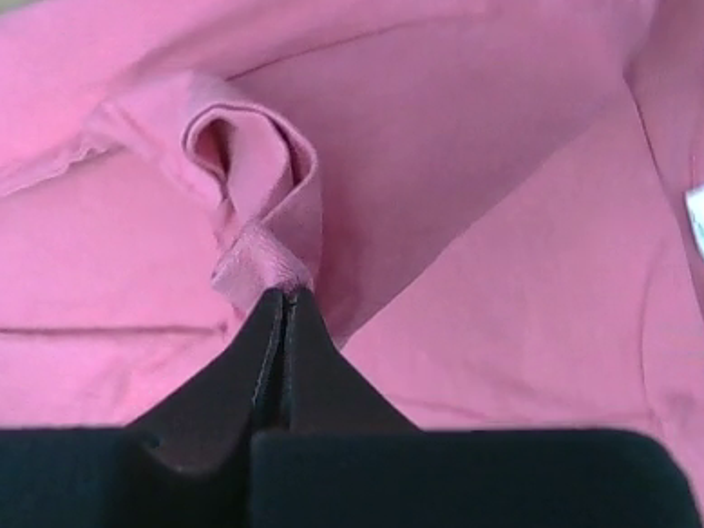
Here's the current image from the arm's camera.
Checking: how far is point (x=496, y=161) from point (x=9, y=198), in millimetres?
264 millimetres

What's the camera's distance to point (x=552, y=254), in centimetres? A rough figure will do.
29 centimetres

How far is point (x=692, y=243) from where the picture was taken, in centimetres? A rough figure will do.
27 centimetres

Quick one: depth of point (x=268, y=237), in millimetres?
151 millimetres

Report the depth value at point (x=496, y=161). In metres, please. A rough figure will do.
0.28 metres

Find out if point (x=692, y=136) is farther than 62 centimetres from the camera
no

